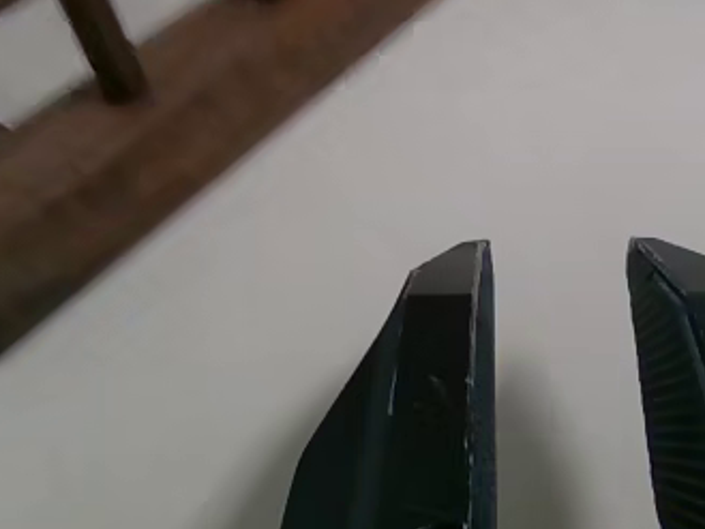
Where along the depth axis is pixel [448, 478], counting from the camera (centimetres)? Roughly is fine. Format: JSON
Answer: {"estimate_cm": 6}
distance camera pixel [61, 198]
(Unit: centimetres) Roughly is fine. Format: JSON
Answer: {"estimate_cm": 14}
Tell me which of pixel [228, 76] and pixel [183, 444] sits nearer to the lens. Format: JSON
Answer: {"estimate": "pixel [183, 444]"}
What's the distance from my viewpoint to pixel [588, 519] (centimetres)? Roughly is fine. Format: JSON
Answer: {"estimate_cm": 10}
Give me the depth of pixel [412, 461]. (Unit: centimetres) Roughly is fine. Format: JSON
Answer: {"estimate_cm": 7}
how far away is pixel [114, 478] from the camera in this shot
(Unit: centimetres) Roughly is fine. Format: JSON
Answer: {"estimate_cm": 12}
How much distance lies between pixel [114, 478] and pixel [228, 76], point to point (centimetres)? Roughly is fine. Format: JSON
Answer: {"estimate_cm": 7}
